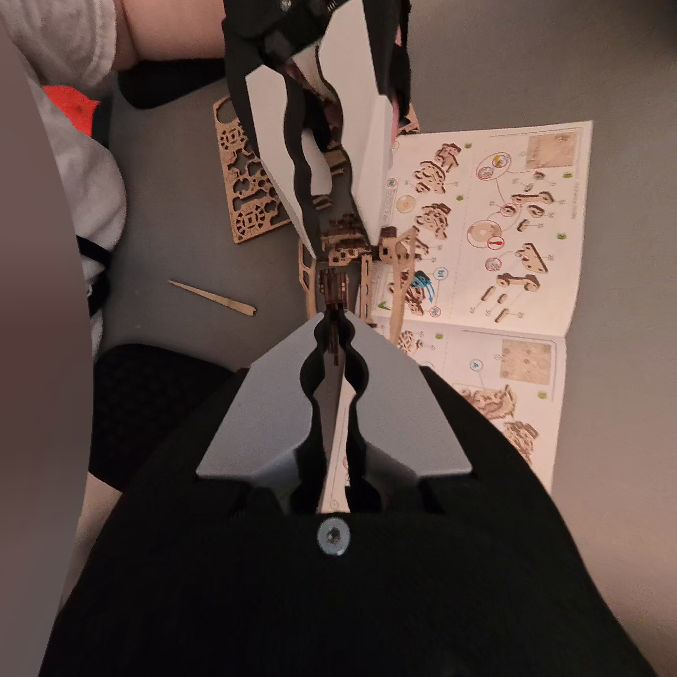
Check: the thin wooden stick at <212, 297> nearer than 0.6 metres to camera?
yes
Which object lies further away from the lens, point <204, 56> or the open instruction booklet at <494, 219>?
point <204, 56>
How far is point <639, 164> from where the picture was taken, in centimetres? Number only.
18
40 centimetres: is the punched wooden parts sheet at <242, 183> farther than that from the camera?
no
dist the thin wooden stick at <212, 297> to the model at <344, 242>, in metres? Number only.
0.15
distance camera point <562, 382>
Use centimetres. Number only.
18
